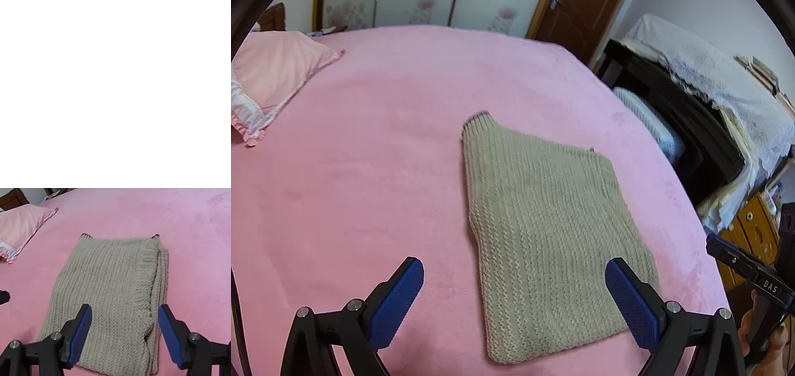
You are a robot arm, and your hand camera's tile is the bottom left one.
Depth of the pink pillow at (x=20, y=227) from the viewer? Use cm. Format: JSON
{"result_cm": 78.2}
what depth is point (x=114, y=350) at
Use cm. Format: JSON
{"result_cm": 24.2}
Give the depth of point (x=26, y=223) relative to the camera. Use cm. Format: JSON
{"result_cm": 82.5}
what is distance between point (x=160, y=248) and the pink pillow at (x=20, y=227)
Use cm. Format: JSON
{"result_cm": 90.4}
i need the depth for point (x=148, y=240)
Use cm. Format: JSON
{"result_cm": 35.3}
From the camera, how far is point (x=160, y=248)? Use cm. Format: JSON
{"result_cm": 33.2}
Which is the far one, point (x=203, y=331) or point (x=155, y=311)? Format: JSON
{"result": "point (x=155, y=311)"}
